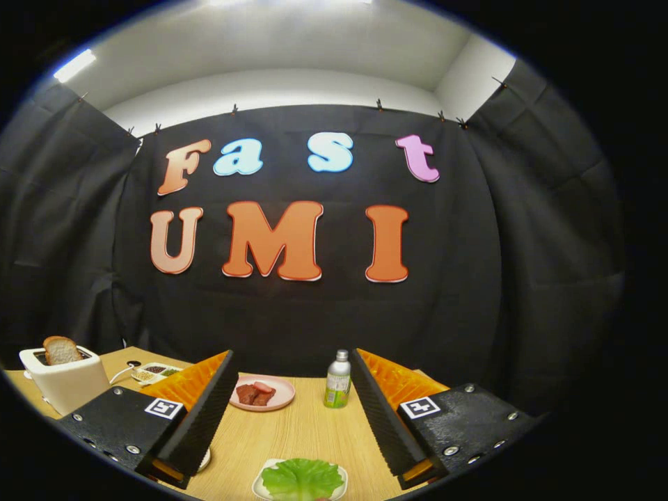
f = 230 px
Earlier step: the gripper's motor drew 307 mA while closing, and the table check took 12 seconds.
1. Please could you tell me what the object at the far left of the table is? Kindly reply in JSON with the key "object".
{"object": "white toaster with a slice of bread in it"}
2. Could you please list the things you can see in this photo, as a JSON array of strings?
["toaster", "slice of bread", "plate", "bottle", "green leaf", "white dish", "gripper jaws", "table", "black curtain", "decorative letters"]
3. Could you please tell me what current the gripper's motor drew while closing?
The gripper's motor drew 307 mA while closing.
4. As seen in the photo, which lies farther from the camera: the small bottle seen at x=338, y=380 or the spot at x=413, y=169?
the spot at x=413, y=169
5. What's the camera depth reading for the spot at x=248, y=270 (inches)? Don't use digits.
thirty-one inches
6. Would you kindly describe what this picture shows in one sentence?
A two-jawed gripper is held over a wooden table with food, dishes, a bottle and a toaster on it, in front of a black curtain decorated with colourful letters.
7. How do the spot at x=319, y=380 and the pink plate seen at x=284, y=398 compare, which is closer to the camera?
the pink plate seen at x=284, y=398
